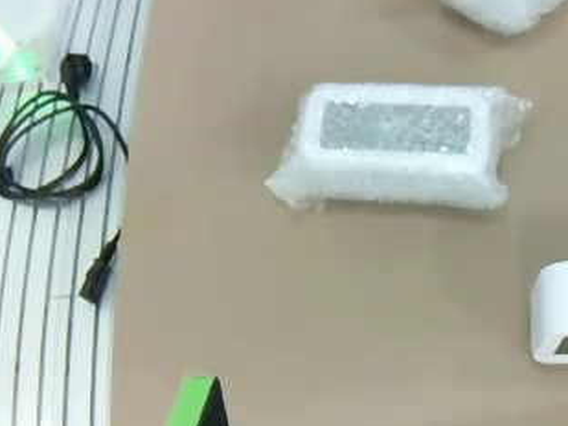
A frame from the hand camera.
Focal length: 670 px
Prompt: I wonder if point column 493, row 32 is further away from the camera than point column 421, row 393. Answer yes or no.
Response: yes

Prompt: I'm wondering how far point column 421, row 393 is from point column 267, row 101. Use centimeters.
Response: 27.7 centimeters

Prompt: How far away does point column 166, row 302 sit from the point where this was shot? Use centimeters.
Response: 50.2 centimeters

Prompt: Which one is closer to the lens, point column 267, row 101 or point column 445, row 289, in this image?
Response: point column 445, row 289

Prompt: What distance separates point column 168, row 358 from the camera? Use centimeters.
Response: 48.0 centimeters

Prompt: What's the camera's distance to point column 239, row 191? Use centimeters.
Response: 53.4 centimeters

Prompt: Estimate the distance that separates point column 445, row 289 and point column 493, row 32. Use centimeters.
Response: 25.1 centimeters

